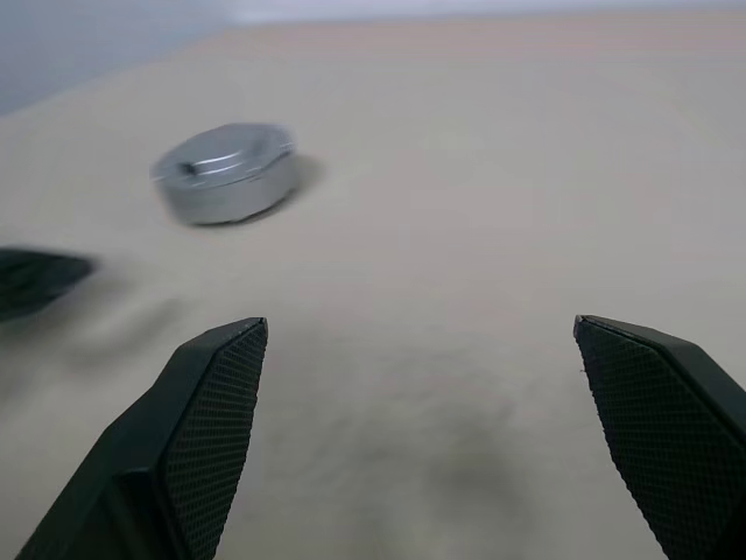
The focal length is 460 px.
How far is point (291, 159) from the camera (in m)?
0.303
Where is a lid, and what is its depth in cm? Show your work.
Position in the image: (226, 154)
Opposite edges: (153, 179), (288, 134)
Size in the image = √((288 − 153)² + (179 − 134)²) = 142 px
Physical size ≈ 9.0 cm
Depth = focal length × physical size / size in the image = 460 × 9.0 / 142 = 29.2 cm
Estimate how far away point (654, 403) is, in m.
0.075
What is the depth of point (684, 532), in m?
0.068
